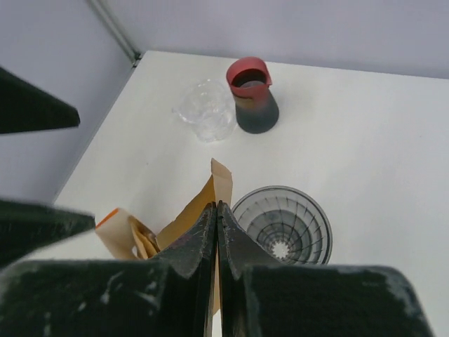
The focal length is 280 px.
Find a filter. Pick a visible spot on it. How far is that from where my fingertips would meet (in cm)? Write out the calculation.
Where the fingertips would meet: at (217, 208), depth ≈ 14.9 cm
Filter: at (281, 217), depth ≈ 31.4 cm
Ahead = object depth - fingertip depth = 31.4 - 14.9 = 16.5 cm
Right of the fingertips ≈ 6.9 cm
Down from the fingertips ≈ 3.4 cm
Straight-line distance = sqrt(ahead^2 + right^2 + down^2) = sqrt(16.5^2 + 6.9^2 + 3.4^2) = 18.2 cm
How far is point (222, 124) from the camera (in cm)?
59.9
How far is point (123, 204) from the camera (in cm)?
58.2
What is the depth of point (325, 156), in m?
0.509
